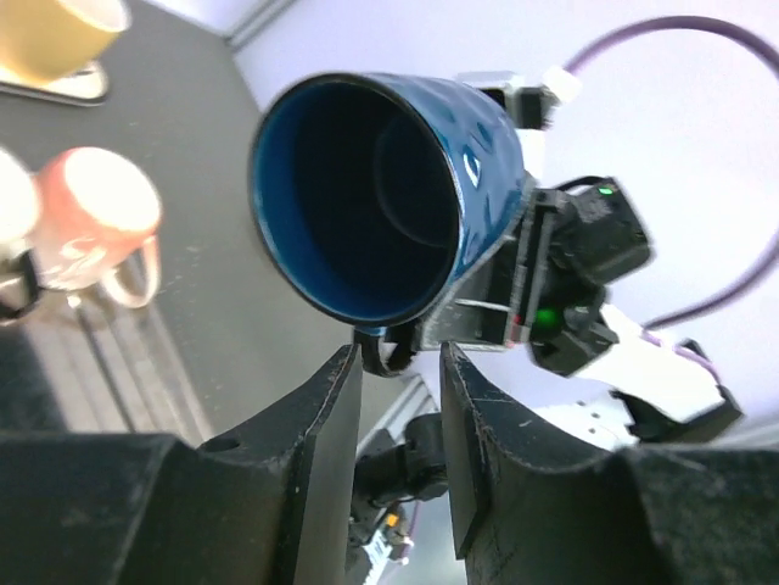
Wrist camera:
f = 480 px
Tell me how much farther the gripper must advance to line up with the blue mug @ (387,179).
0.101 meters
